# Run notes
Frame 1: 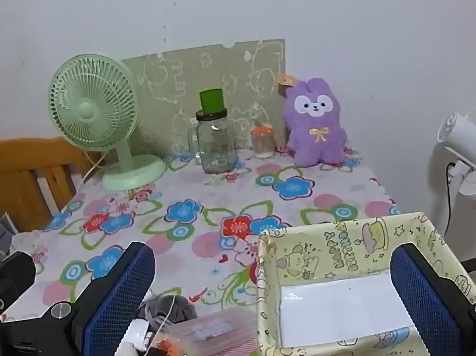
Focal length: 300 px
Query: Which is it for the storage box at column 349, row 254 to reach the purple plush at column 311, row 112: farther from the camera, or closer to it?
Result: farther
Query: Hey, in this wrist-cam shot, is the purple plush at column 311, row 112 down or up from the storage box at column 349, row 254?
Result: up
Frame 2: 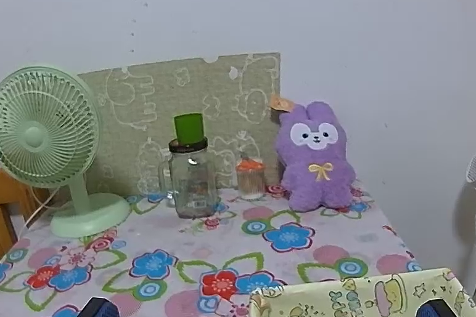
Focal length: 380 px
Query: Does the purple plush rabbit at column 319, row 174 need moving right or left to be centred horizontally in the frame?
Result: left
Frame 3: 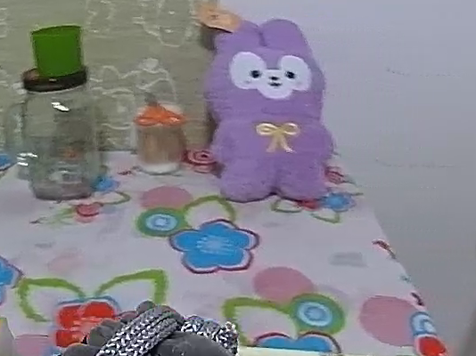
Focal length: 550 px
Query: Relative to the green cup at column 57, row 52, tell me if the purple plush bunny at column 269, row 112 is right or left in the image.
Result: right
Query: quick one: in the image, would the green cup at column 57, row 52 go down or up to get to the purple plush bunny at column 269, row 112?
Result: down
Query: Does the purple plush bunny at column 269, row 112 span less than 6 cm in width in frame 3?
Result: No
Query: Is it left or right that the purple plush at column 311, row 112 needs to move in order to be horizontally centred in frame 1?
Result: left
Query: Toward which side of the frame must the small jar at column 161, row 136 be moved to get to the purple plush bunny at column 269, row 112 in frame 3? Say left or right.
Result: right
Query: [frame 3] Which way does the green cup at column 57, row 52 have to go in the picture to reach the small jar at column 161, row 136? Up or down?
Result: down
